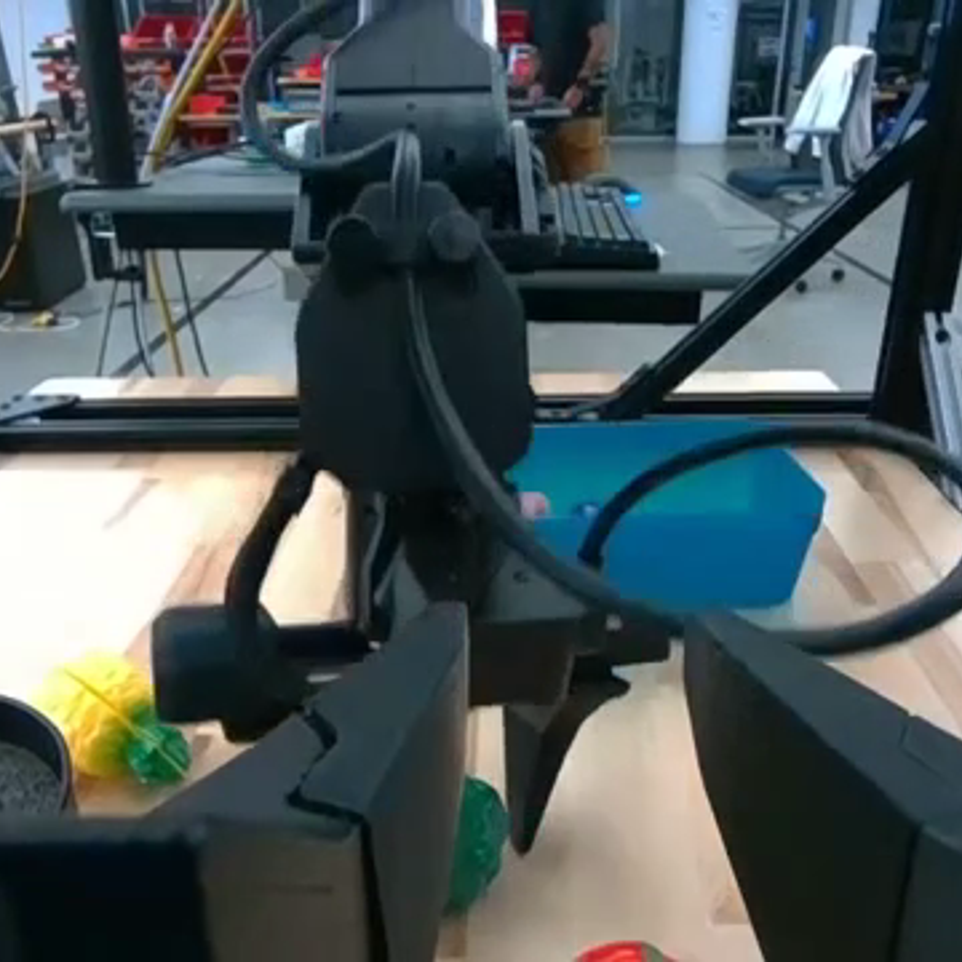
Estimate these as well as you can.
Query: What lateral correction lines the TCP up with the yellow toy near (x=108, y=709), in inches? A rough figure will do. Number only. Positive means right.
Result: -8
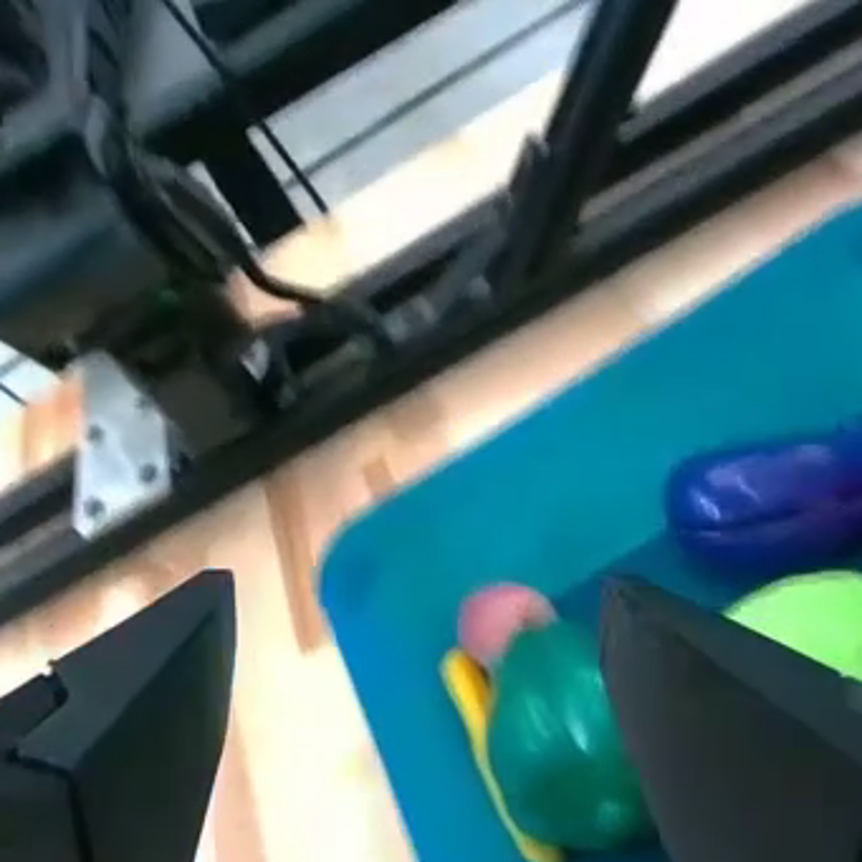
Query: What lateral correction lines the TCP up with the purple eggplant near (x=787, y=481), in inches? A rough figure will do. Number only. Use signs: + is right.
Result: 4
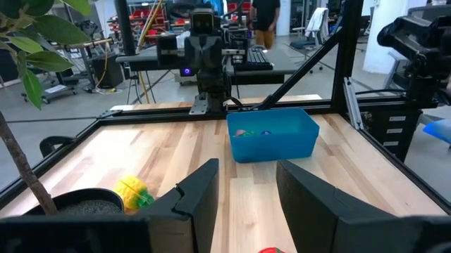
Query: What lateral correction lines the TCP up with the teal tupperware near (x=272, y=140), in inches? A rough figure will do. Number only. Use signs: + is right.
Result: 4
